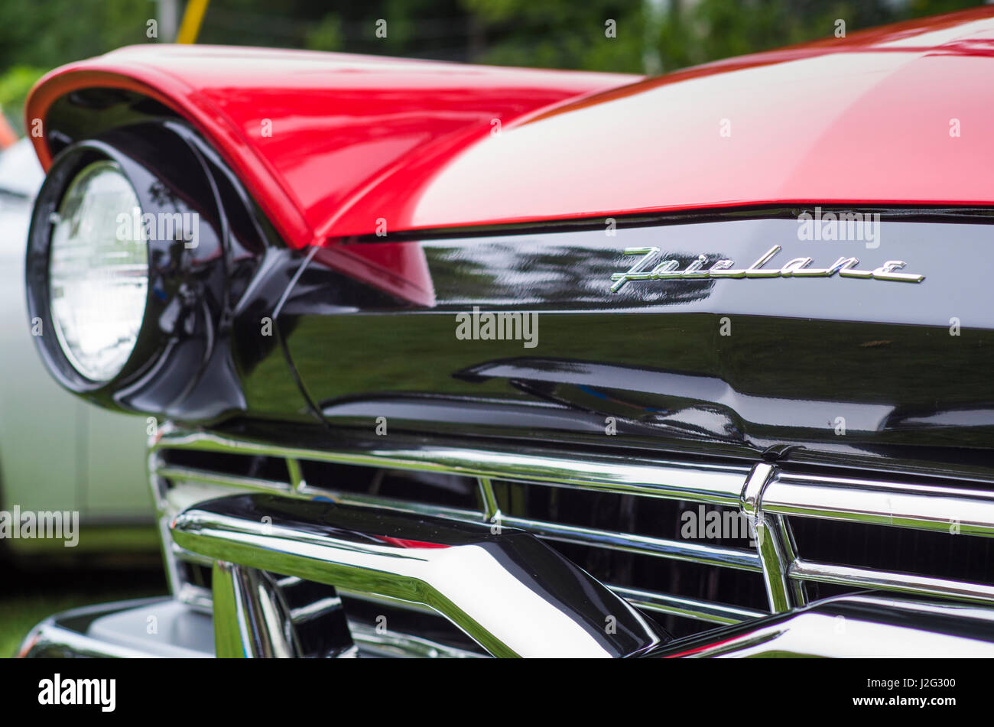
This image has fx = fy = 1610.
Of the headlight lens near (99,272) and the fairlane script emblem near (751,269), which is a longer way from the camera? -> headlight lens
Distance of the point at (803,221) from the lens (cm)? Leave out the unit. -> 99.6
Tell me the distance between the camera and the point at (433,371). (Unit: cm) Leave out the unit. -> 115.9
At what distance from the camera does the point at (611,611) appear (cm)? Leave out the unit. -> 109.1
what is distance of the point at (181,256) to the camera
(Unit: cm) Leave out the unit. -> 123.4
